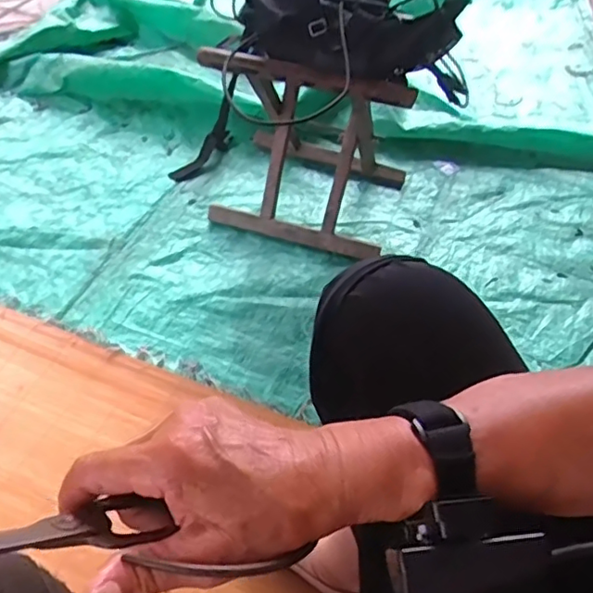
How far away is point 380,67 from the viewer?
791mm

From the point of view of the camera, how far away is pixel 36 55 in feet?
4.212

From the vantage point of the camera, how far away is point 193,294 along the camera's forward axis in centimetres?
93.8

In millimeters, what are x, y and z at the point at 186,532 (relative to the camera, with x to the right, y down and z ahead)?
(-46, 100, 252)

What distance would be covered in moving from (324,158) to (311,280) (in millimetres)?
326

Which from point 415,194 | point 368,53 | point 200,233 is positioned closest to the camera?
point 368,53

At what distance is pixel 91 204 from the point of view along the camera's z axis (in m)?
1.062

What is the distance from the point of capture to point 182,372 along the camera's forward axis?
843mm

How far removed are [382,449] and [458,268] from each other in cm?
77.3

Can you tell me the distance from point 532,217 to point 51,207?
2.859 ft

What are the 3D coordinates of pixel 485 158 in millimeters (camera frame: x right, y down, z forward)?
(400, -292, 1264)

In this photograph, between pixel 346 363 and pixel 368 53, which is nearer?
pixel 346 363

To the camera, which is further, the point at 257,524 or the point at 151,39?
the point at 151,39

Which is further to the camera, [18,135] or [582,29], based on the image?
[582,29]

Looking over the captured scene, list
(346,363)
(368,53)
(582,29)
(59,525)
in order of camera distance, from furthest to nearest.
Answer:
(582,29) → (368,53) → (346,363) → (59,525)

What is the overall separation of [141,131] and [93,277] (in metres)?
0.403

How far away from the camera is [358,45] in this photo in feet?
2.506

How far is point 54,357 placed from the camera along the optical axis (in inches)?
33.21

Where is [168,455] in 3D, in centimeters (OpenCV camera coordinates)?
(-5.5, 6.8, 25.4)

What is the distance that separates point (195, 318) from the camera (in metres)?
0.907

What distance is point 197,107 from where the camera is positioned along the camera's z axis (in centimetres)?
125.8

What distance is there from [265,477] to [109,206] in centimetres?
89.6

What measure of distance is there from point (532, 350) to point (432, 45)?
469 mm
